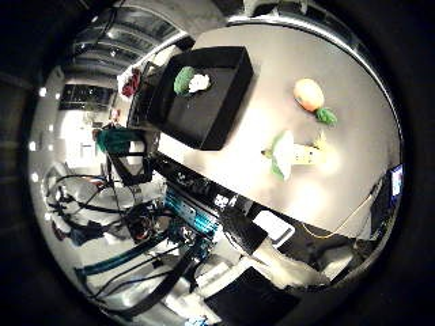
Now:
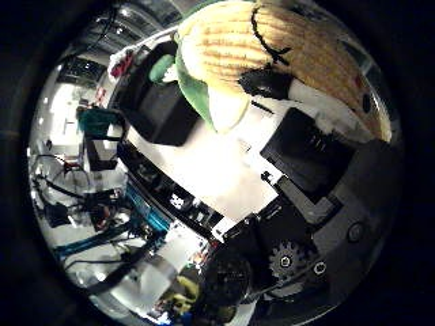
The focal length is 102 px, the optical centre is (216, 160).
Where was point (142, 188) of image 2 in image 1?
[184, 194]
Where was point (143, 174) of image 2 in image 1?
[183, 181]
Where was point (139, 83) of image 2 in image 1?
[162, 96]
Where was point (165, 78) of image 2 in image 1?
[189, 88]
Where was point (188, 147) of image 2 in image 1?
[229, 148]
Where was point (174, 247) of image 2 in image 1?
[227, 245]
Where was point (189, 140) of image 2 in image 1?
[229, 142]
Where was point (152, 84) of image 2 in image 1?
[177, 97]
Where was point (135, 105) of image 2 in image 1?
[162, 117]
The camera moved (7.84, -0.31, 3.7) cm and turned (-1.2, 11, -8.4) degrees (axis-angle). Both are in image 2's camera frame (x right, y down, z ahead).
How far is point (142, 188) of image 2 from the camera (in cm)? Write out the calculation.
Match in image 1: (184, 194)
Lens distortion: too large to triangulate
Depth by eye ≈ 37.9 cm
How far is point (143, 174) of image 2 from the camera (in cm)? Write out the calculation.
Match in image 1: (183, 181)
Lens distortion: too large to triangulate
Depth by eye ≈ 44.0 cm
